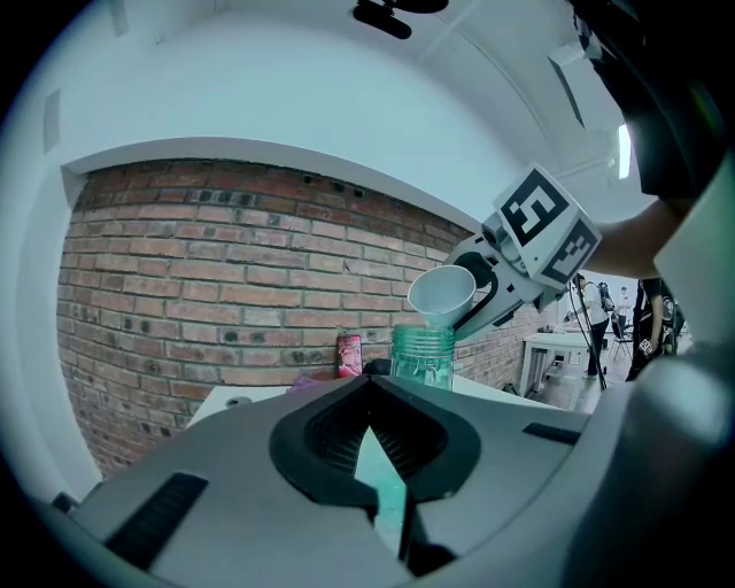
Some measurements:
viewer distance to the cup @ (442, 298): 20.8 cm
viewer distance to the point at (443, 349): 14.4 cm
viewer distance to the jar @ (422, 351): 14.6 cm
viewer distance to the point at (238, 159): 38.3 cm
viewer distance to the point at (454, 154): 70.6 cm
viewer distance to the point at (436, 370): 14.2 cm
